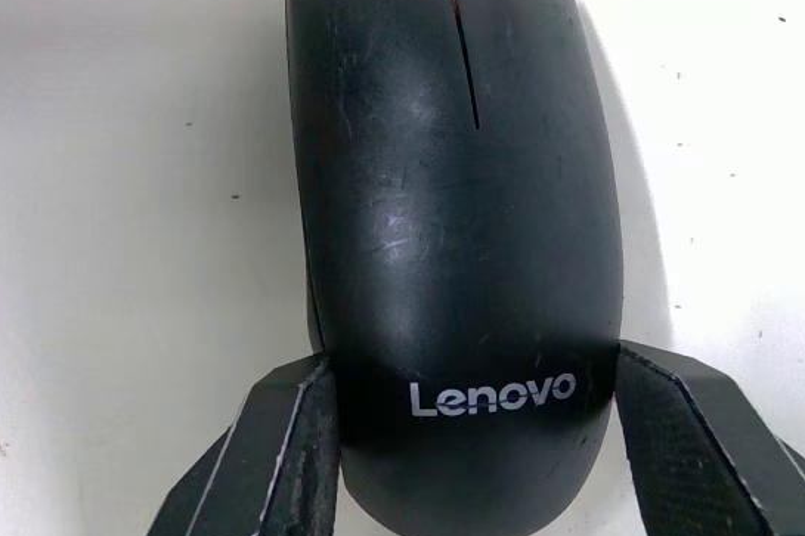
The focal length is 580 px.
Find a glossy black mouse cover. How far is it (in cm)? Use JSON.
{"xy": [457, 188], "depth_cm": 8.8}
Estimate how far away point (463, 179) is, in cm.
8.8
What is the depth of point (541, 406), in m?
0.087
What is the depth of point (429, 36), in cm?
9.1
